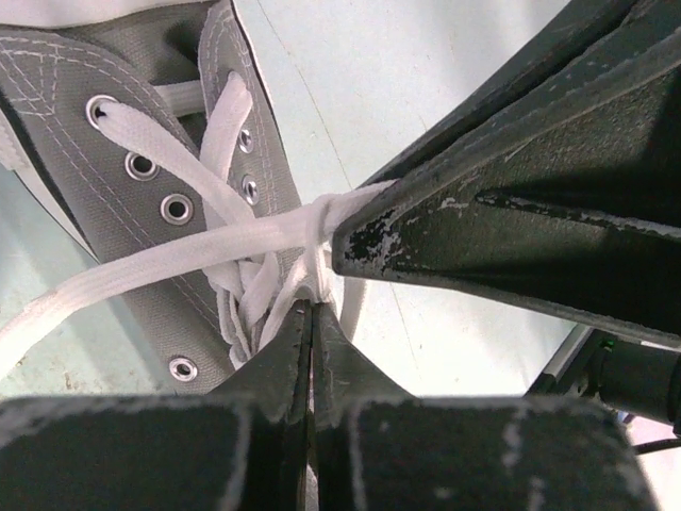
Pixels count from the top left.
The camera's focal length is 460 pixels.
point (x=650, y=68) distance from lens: 7 centimeters
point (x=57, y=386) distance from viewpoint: 15 centimeters
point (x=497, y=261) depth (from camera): 11 centimeters
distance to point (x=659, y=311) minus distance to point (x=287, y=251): -3 centimeters
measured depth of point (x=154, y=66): 13 centimeters
